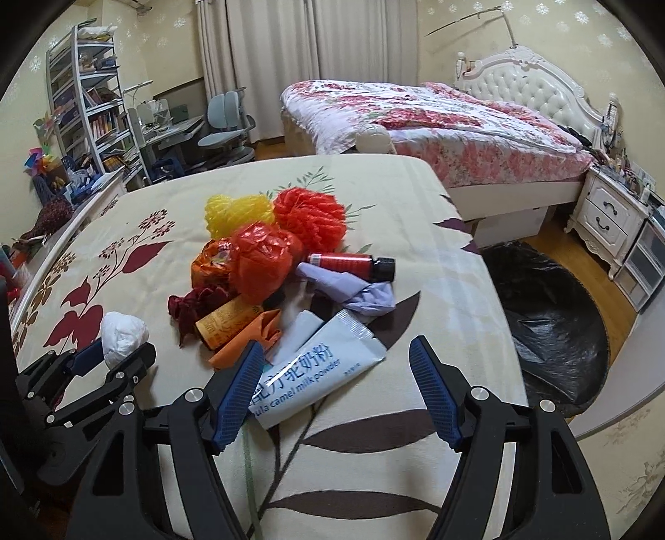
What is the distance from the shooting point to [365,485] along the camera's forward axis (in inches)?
4.13

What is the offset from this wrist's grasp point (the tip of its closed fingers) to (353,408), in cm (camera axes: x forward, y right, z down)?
(0.9, 0.9, 4.0)

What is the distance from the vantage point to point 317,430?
129 millimetres

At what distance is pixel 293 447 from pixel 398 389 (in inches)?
2.86

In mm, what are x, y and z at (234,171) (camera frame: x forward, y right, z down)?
(407, -183, -195)

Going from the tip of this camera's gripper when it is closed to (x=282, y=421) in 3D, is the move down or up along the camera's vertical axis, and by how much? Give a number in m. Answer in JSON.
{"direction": "down", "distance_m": 0.048}

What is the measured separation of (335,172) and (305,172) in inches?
1.83

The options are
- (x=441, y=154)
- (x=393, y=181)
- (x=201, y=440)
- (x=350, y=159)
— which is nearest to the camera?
(x=201, y=440)

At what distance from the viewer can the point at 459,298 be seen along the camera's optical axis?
7.57 inches

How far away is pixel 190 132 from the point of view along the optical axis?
1631 millimetres

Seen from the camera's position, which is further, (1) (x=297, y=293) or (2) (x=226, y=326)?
(1) (x=297, y=293)

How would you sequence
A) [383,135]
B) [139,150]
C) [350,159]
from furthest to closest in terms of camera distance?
1. [139,150]
2. [383,135]
3. [350,159]

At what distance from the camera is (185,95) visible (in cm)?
184.3

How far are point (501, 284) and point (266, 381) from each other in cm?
38.1

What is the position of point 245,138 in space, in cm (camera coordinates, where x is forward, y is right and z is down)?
(202.7, -84.7, -131.9)

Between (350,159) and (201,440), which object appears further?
(350,159)

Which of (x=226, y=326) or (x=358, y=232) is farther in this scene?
(x=358, y=232)

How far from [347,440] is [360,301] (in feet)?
0.30

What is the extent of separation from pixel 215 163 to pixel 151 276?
7.990 feet

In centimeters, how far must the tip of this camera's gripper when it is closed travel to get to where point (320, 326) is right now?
4.2

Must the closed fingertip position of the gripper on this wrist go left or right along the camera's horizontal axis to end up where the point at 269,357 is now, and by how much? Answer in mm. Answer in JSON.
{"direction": "left", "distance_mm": 43}

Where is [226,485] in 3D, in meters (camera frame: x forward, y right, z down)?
(0.102, -0.064, 0.120)

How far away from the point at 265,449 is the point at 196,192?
0.40 meters

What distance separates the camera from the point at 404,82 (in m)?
2.37

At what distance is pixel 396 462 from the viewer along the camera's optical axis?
0.372 feet

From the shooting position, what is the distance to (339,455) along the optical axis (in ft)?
0.39

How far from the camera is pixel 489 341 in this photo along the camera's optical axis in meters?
0.16
